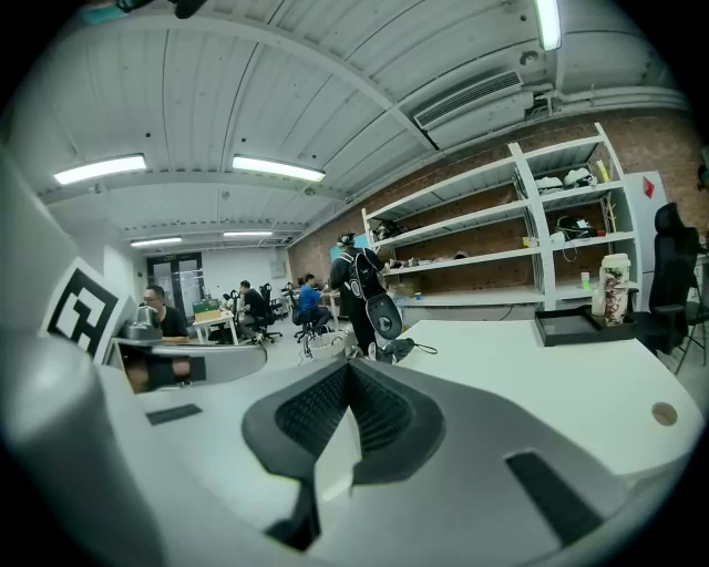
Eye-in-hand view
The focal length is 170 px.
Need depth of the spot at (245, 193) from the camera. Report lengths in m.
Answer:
Around 2.610 metres.
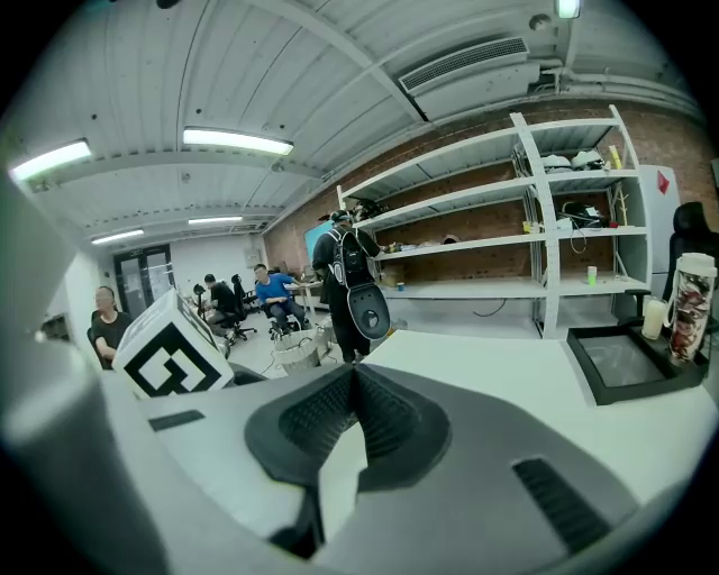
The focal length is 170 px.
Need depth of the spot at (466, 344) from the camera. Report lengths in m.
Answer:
Around 0.384 metres.
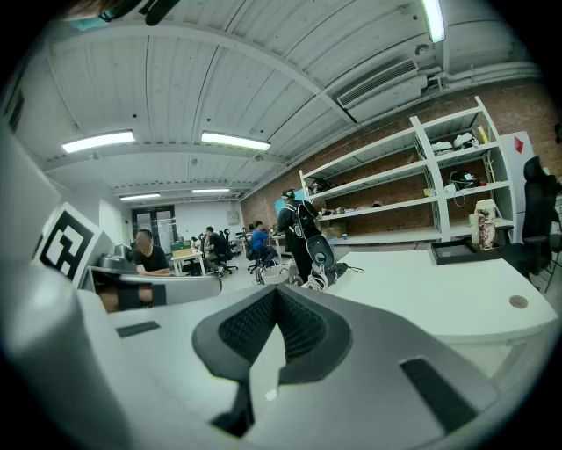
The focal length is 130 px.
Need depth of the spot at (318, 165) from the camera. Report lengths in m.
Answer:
Around 2.779 metres.
